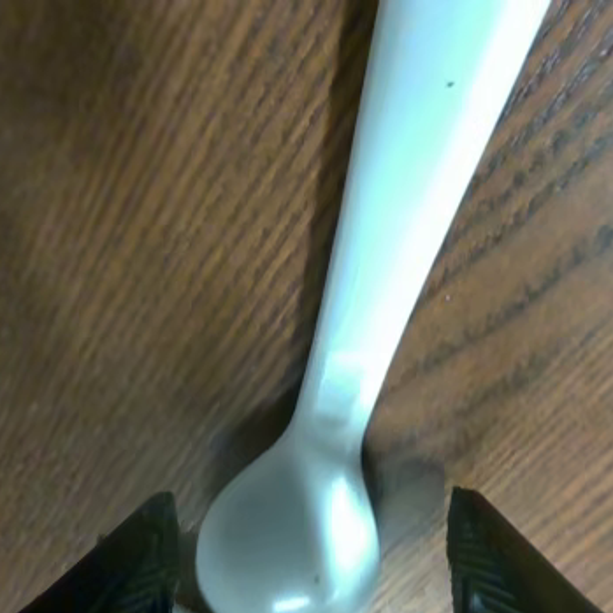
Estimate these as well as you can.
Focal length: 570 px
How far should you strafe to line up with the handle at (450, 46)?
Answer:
2.0 cm to the right
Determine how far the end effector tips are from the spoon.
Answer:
1.3 cm
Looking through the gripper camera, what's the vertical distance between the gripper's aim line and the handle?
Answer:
7.2 cm up
